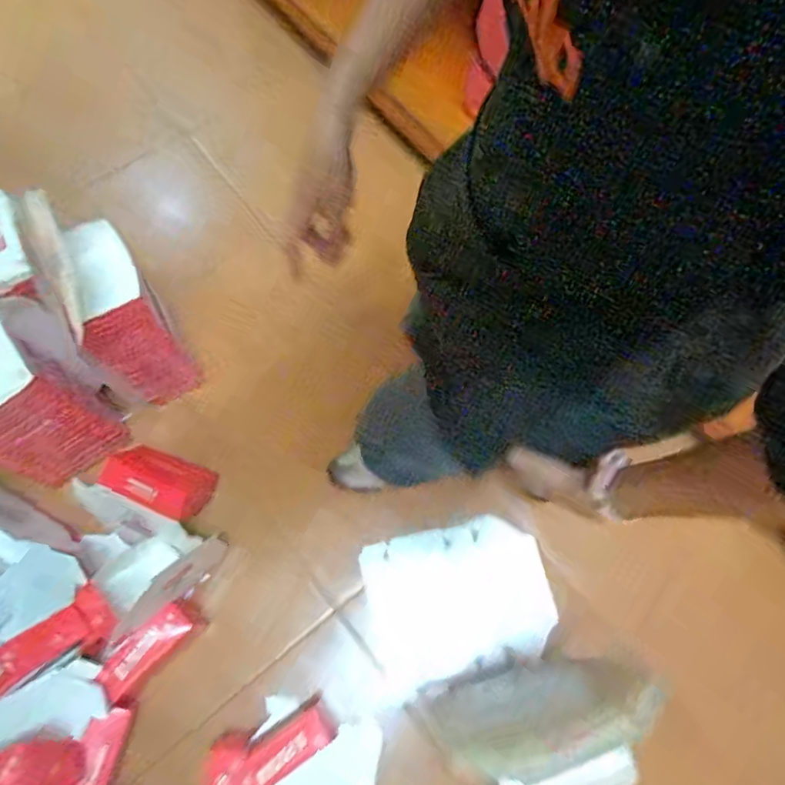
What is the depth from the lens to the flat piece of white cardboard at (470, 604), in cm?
113.6
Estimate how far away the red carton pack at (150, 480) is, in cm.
112.4
